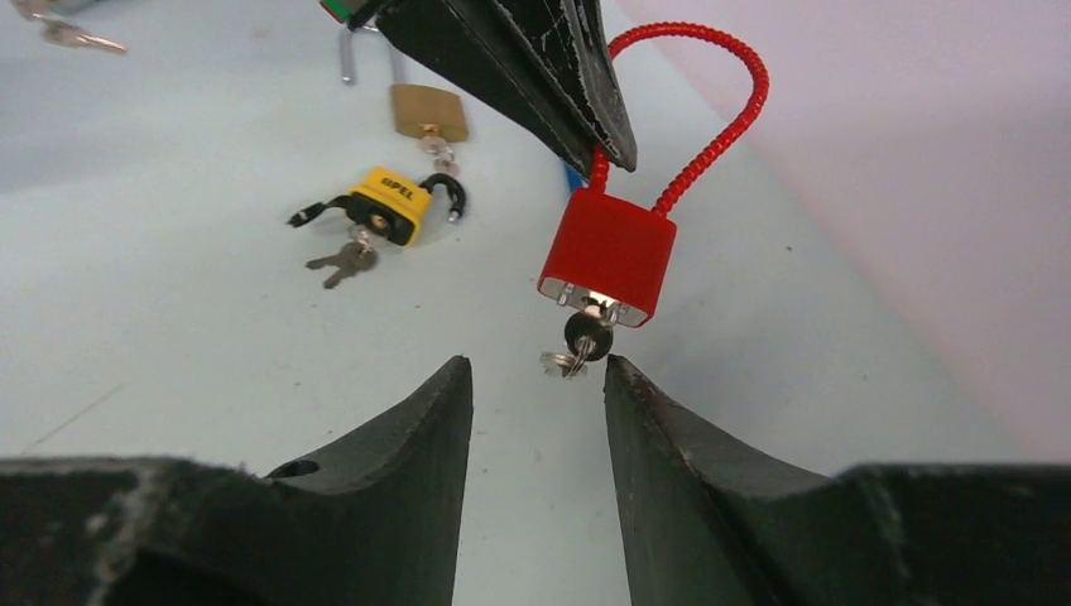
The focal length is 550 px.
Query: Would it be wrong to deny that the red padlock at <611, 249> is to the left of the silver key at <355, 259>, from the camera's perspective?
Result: no
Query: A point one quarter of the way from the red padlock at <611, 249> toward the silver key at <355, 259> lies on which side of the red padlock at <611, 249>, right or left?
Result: left
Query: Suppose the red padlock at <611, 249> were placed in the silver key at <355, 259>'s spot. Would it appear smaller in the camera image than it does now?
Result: yes
